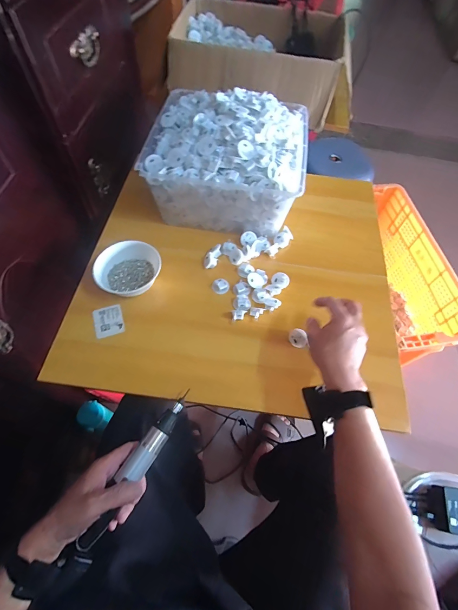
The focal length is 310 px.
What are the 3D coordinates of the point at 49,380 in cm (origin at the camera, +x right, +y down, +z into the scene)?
(-27.9, 11.7, 47.9)

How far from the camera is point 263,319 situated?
558 millimetres

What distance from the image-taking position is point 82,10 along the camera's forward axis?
0.490 m

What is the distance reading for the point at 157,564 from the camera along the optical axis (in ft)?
1.368

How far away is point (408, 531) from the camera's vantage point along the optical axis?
1.009 ft

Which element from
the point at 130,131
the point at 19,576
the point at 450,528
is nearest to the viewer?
the point at 19,576

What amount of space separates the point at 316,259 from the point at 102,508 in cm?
55.7

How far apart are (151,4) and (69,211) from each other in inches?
41.55

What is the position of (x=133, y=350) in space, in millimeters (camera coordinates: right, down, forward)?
(-161, 77, 522)

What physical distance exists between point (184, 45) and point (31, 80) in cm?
43.1

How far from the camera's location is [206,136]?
0.546 metres

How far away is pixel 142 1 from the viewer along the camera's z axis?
1064 millimetres

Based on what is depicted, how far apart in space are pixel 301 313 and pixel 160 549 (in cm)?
42.0

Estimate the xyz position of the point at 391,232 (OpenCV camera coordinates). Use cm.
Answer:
(56.3, -25.2, 106.7)

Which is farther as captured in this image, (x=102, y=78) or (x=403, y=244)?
(x=403, y=244)

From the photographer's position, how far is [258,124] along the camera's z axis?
0.538 meters

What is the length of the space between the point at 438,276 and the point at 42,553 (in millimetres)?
1053

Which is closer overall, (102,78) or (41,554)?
(41,554)

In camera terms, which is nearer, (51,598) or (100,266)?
(51,598)

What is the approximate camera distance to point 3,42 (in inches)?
15.14

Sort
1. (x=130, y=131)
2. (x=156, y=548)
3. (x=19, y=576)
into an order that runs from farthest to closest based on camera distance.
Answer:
1. (x=130, y=131)
2. (x=156, y=548)
3. (x=19, y=576)

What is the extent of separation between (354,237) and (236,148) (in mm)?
326

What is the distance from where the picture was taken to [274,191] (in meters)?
0.537
